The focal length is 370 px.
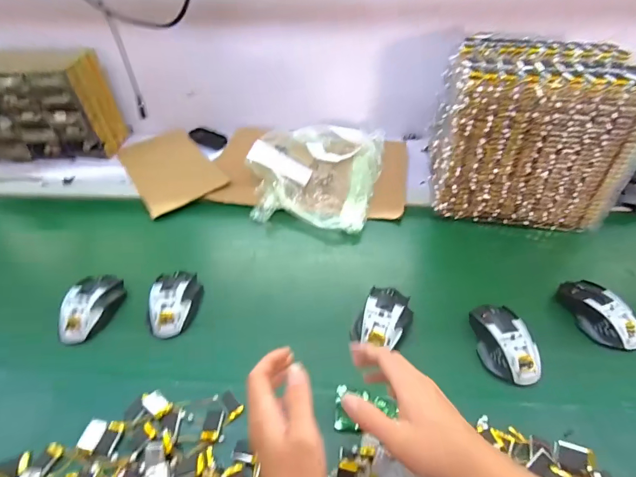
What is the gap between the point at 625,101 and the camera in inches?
21.18

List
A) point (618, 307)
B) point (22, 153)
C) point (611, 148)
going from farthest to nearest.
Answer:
point (22, 153), point (611, 148), point (618, 307)

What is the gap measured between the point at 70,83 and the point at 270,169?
469 mm

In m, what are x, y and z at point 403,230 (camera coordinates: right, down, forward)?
(0.170, -0.016, 0.729)

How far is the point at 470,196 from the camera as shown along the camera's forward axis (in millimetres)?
687

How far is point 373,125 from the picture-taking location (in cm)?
105.0

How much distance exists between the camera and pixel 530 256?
68.6 cm

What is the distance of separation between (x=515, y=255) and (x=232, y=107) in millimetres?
806

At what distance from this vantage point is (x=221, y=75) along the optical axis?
0.98 m

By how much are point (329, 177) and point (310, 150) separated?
4.83 inches

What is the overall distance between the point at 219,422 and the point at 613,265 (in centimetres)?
69.2

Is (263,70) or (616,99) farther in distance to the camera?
(263,70)

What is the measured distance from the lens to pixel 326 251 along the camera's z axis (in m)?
0.65

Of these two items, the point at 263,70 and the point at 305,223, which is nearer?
the point at 305,223

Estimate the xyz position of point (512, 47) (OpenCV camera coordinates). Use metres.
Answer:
(0.354, -0.346, 0.667)

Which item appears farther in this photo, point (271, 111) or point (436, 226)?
point (271, 111)

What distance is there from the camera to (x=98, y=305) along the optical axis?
56.0 centimetres

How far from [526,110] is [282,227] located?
46.0 centimetres

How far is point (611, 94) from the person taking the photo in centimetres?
53.9

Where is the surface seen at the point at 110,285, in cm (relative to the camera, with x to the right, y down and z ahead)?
(-33.2, 7.5, 58.7)

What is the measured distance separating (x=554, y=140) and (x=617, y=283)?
26.9 centimetres

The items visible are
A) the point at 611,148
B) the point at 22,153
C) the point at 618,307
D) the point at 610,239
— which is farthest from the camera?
the point at 22,153

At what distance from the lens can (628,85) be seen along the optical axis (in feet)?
1.74
